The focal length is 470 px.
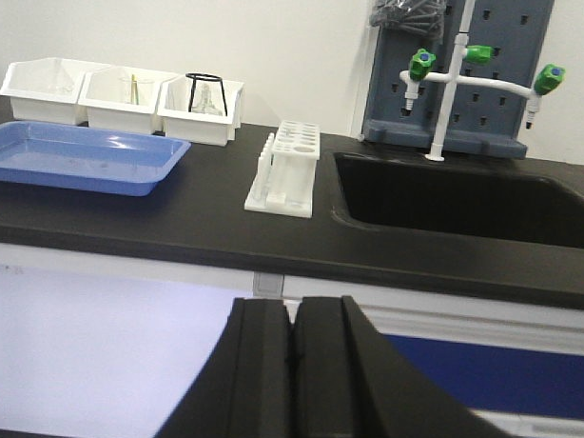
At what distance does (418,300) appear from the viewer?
0.591 metres

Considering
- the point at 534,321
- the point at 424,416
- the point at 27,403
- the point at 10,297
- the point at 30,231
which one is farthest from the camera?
the point at 27,403

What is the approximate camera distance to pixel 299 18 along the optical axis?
1.145 m

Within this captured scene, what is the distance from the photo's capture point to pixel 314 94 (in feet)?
3.989

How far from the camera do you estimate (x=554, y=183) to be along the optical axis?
1.045 m

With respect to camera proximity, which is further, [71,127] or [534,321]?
[71,127]

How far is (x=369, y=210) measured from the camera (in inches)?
43.26

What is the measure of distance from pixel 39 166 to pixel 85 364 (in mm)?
495

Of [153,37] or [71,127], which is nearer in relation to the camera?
[71,127]

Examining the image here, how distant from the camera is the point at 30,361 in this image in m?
1.054

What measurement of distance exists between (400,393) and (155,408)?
3.700ft

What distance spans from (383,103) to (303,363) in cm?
116.2

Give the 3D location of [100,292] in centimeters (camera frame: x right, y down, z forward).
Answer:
(-39.5, 15.2, 98.3)

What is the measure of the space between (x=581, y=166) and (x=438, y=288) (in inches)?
35.47

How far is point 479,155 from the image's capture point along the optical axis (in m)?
1.167

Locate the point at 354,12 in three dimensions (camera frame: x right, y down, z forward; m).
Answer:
(0.151, -0.500, 1.140)

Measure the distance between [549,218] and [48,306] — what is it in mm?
1080

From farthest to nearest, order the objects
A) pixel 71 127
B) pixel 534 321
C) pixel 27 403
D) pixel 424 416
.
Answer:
pixel 27 403 > pixel 71 127 > pixel 534 321 > pixel 424 416

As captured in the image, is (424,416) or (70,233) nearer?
(424,416)

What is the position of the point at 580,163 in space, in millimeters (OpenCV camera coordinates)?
(774, -150, 1279)

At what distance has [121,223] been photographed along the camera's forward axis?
23.72 inches

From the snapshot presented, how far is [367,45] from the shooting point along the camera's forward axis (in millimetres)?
1168

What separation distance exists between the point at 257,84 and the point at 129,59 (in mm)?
324
